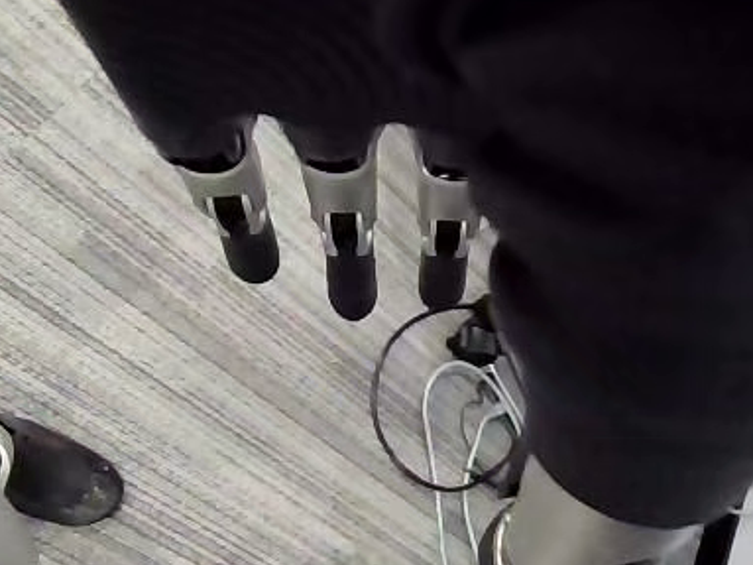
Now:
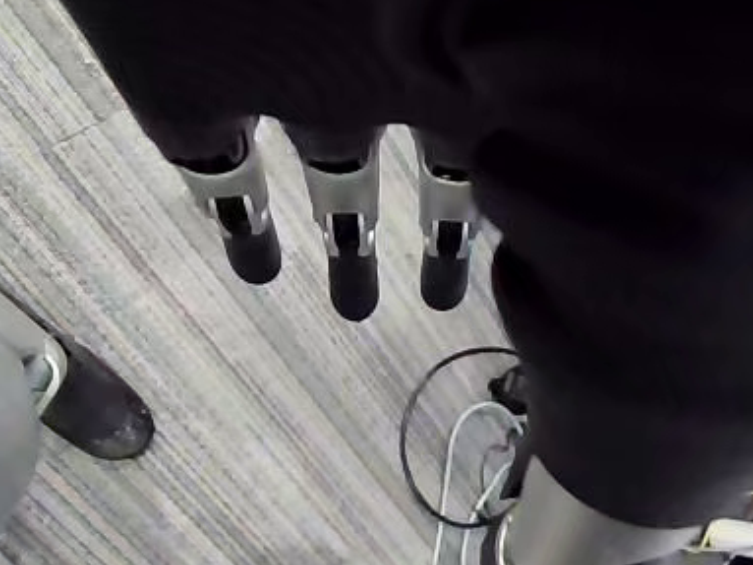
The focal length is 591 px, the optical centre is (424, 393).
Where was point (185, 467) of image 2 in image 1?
[166, 510]
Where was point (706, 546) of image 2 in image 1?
hidden
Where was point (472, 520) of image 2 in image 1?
[467, 481]
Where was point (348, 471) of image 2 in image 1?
[332, 468]
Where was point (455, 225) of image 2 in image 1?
on the gripper
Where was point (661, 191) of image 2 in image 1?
on the gripper
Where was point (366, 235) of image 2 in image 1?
on the gripper
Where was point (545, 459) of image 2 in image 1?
on the gripper
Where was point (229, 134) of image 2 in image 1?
on the gripper
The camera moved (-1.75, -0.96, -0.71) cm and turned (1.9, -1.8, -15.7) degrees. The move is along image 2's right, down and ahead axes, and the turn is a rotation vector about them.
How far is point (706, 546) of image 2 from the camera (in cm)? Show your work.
Match in image 1: hidden, so can't triangulate
Depth by eye ≈ 91.9 cm
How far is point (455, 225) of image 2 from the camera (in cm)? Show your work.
Match in image 1: it moves with the camera, so can't triangulate
Depth by eye ≈ 14.7 cm
